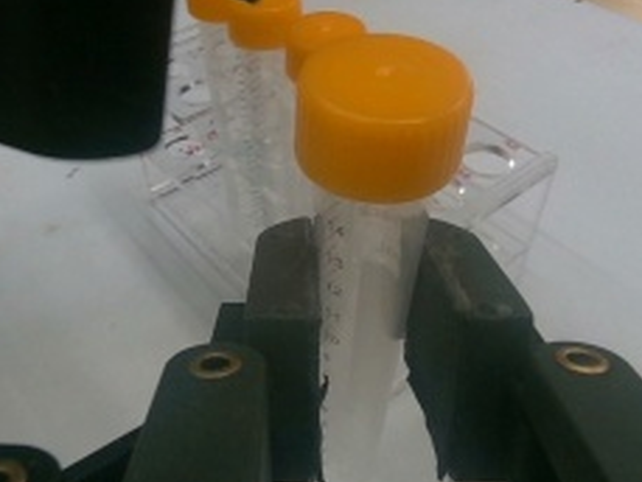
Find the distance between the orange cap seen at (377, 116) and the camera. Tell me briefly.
About 6.1 cm from the camera.
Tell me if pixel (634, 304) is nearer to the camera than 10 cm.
No
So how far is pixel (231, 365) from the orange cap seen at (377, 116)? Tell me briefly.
Just about 3.2 cm.
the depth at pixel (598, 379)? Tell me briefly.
Looks like 6.7 cm.
